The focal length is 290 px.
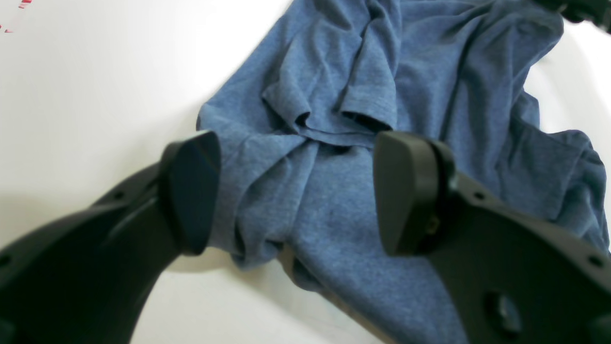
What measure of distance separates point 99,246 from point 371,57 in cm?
25.7

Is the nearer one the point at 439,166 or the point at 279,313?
the point at 439,166

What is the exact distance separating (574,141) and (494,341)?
28.5 centimetres

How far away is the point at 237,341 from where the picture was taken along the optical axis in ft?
0.586

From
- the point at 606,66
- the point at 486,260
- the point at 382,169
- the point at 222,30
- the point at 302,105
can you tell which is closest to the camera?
the point at 486,260

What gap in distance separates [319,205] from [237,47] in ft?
0.598

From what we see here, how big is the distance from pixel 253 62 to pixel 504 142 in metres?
0.237

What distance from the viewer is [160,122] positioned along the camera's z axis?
22.7cm

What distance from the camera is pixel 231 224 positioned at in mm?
152

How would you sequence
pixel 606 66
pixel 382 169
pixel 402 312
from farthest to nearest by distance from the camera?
pixel 606 66
pixel 402 312
pixel 382 169

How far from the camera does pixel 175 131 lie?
22.7 cm

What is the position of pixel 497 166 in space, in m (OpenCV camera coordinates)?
(0.168, -0.005, 0.253)

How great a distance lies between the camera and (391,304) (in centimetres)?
16.7

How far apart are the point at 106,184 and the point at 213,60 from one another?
13.6 centimetres

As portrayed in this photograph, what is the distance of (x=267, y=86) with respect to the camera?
0.254m

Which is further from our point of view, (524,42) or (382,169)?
(524,42)

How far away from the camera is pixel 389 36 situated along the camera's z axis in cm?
28.0

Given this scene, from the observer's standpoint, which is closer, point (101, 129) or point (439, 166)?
point (439, 166)

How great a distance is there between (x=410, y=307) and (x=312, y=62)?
20.6 cm

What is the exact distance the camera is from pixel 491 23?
0.297 m

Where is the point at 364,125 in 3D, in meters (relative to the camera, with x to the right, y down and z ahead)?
(0.049, -0.039, 0.239)

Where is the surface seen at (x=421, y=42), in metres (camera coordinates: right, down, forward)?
(0.121, -0.135, 0.301)

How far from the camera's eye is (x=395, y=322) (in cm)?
16.5
